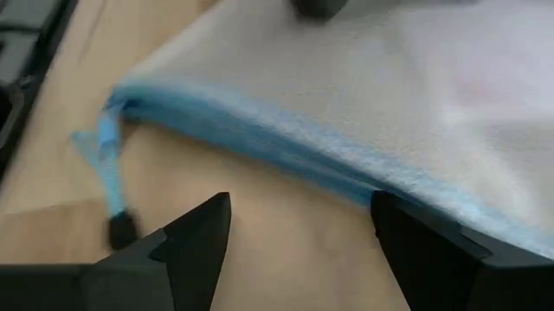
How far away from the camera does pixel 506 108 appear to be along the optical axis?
0.135 metres

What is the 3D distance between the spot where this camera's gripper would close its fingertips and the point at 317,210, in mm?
7

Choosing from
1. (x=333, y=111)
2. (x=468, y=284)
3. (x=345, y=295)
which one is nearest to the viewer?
(x=468, y=284)

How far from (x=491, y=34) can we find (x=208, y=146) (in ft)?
0.581

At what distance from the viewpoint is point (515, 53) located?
157 millimetres

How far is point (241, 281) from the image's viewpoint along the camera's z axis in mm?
99

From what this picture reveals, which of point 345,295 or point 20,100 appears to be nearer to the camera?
point 345,295

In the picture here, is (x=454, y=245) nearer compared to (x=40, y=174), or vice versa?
(x=454, y=245)

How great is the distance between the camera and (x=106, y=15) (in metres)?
0.205

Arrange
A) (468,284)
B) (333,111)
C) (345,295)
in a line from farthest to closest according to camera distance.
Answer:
(333,111) > (345,295) > (468,284)

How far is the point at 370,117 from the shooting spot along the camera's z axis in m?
0.136

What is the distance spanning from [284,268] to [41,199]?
10.9cm

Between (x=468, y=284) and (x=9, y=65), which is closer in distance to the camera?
(x=468, y=284)

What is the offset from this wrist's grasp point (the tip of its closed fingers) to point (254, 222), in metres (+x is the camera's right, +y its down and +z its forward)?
(-0.020, 0.008, 0.002)

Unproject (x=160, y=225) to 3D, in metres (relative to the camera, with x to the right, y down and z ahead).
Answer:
(-0.047, 0.028, 0.112)

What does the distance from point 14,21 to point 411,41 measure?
0.263 m

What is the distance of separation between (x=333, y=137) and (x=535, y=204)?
0.272ft

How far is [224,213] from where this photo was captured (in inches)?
3.71

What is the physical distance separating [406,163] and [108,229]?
12.7 cm

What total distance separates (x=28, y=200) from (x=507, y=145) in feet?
0.699

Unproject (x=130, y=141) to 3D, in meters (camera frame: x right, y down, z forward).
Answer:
(-0.073, -0.008, 0.137)

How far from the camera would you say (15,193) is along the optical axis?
0.123 m

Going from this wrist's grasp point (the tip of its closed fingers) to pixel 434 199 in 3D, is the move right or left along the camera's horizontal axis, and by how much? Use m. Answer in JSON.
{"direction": "right", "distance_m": 0.050}

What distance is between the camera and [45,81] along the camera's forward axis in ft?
0.543

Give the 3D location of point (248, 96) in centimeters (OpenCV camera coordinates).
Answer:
(-1.6, -3.2, 14.7)

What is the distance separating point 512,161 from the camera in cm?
12.0

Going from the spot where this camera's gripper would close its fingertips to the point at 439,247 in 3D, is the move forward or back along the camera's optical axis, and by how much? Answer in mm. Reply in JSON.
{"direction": "back", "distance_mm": 40}
